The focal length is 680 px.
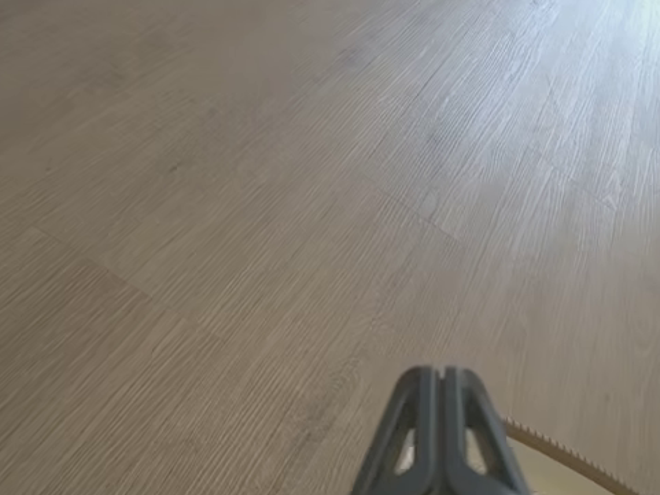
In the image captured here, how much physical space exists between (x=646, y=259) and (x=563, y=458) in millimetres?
631

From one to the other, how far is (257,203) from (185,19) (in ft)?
1.014

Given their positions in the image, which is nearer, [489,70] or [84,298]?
[84,298]

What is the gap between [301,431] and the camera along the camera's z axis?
0.592 m

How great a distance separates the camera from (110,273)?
63.1 centimetres

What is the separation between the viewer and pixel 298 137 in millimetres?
854

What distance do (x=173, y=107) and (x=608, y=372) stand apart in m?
0.604

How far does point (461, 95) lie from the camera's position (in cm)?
108.9

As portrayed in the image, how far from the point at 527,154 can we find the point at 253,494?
72.7cm

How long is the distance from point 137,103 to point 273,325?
0.995ft

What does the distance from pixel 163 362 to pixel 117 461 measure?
9.4 centimetres

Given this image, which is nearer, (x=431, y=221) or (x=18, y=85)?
(x=18, y=85)

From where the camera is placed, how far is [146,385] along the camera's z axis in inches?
22.49

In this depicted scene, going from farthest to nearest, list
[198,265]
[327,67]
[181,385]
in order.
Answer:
[327,67], [198,265], [181,385]

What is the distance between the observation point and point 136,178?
715 millimetres

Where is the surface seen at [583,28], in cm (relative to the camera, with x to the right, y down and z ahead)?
(58.9, -51.8, 153.2)

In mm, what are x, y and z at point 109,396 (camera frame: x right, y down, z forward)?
(-170, 118, 555)

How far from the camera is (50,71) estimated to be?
30.17 inches

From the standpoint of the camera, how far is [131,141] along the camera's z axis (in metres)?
0.745

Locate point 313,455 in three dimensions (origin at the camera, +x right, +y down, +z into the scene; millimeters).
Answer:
(-15, 181, 580)

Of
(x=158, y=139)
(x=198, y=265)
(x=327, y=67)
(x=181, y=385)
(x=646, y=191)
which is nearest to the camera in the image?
(x=181, y=385)

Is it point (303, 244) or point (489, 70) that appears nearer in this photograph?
point (303, 244)

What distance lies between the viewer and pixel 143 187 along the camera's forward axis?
2.330ft
